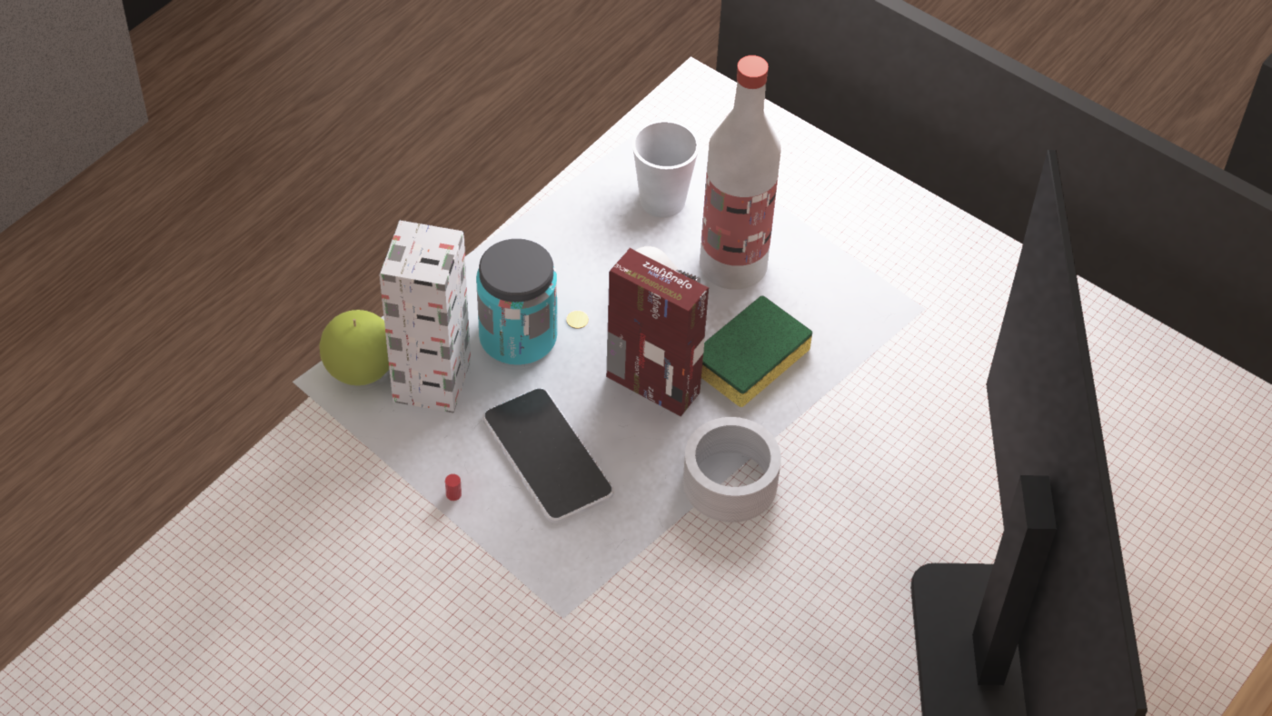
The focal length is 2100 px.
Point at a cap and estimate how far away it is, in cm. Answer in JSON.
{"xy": [452, 487], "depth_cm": 210.2}
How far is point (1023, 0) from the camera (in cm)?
393.4
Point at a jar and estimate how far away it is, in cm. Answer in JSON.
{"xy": [517, 302], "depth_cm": 214.5}
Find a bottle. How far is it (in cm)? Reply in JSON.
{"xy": [740, 186], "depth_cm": 217.1}
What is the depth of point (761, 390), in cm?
221.4
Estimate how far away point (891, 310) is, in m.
2.290
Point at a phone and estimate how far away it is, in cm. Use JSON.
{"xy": [548, 455], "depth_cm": 214.8}
